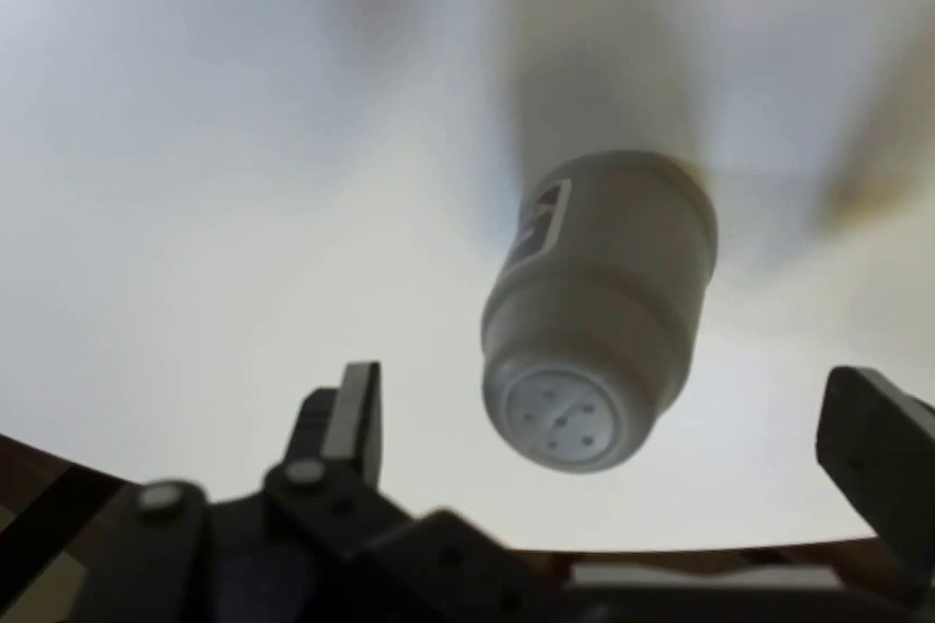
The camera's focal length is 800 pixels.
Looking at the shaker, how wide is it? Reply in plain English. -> roughly 0.039 metres
